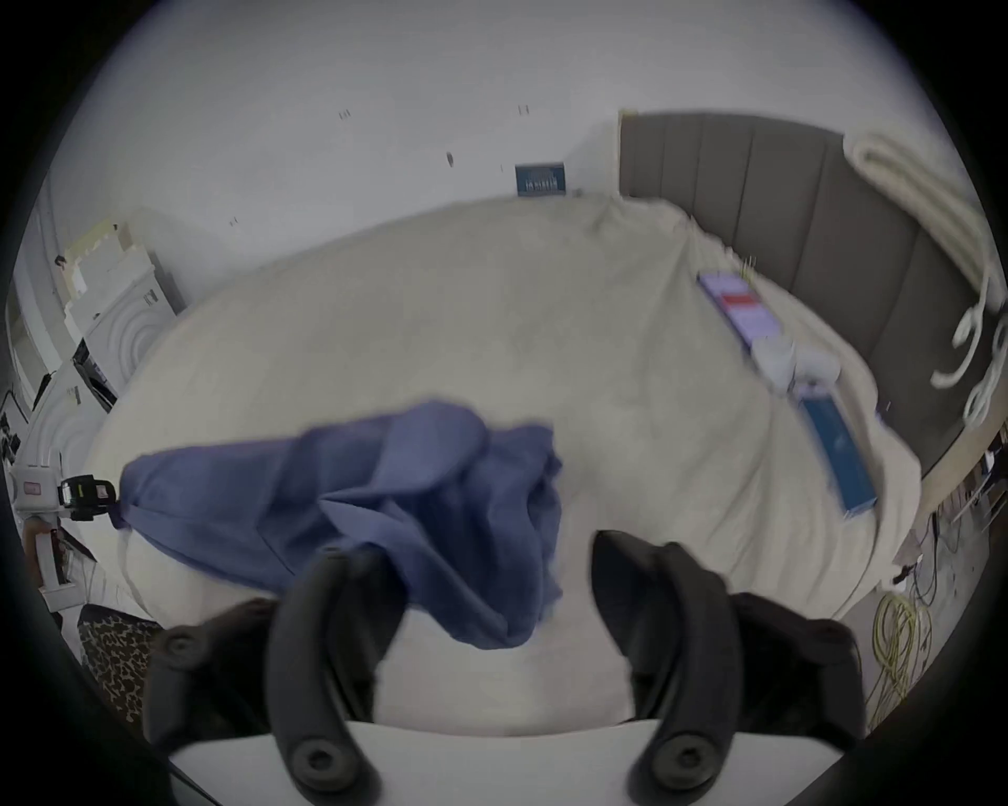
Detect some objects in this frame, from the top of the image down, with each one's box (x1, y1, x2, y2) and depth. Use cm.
- dark blue box: [515, 163, 566, 196], 88.5 cm
- smartphone: [697, 271, 782, 350], 28.9 cm

